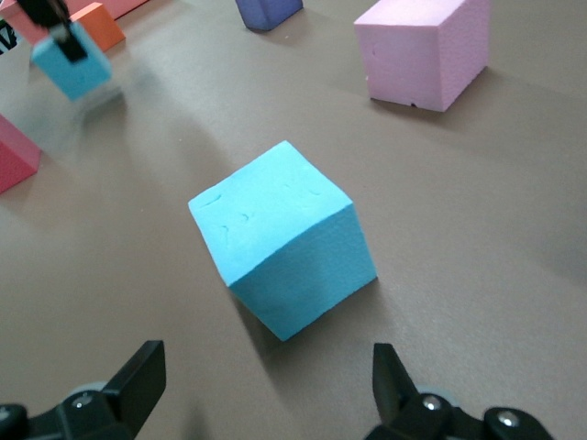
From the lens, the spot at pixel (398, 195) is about 216 millimeters away.
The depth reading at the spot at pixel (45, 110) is 559 millimeters.
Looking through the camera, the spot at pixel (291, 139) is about 291 millimeters away.
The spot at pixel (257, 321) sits 195 millimeters from the camera.
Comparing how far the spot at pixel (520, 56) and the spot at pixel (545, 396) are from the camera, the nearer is the spot at pixel (545, 396).
